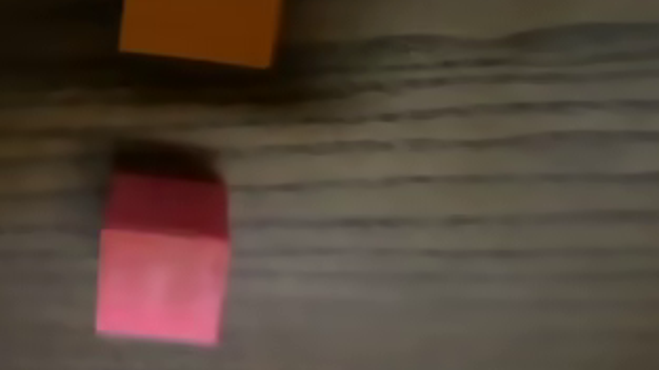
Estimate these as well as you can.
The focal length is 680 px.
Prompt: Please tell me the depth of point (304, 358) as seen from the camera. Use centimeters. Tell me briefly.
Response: About 18.2 cm.

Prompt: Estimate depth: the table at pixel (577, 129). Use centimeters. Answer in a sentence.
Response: It's roughly 16.7 cm from the lens.

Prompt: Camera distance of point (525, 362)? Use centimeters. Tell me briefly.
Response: Somewhere near 19.4 cm.

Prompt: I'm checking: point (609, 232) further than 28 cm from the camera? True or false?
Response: False.

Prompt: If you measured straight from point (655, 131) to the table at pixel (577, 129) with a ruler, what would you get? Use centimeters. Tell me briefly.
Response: Approximately 1.8 cm.

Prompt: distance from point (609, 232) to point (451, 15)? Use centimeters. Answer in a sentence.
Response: It comes to 6.9 cm.

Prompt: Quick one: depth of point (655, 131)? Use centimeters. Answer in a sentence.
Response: It's roughly 17.0 cm from the lens.

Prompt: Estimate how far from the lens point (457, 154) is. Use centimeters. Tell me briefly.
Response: Maybe 16.4 cm.

